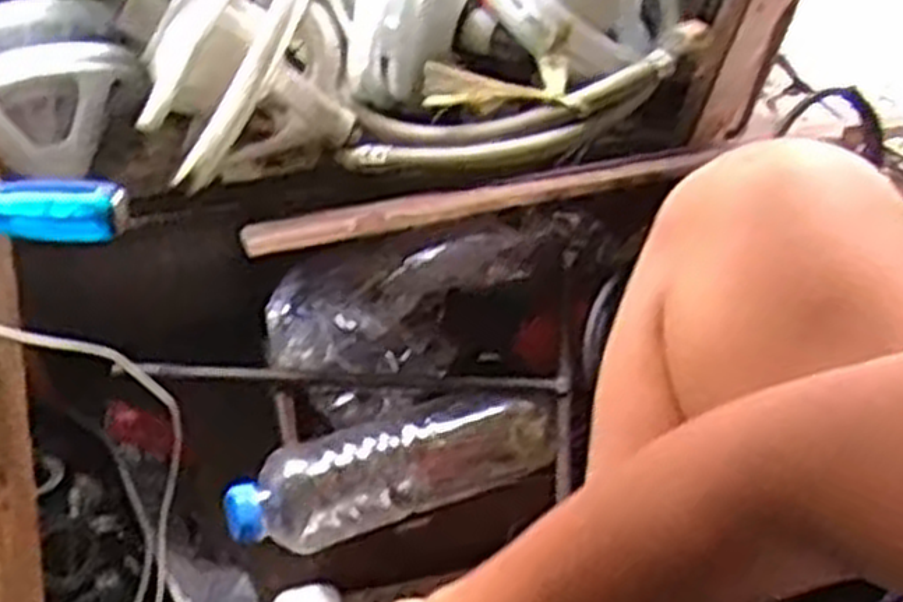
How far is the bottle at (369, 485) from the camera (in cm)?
66.0
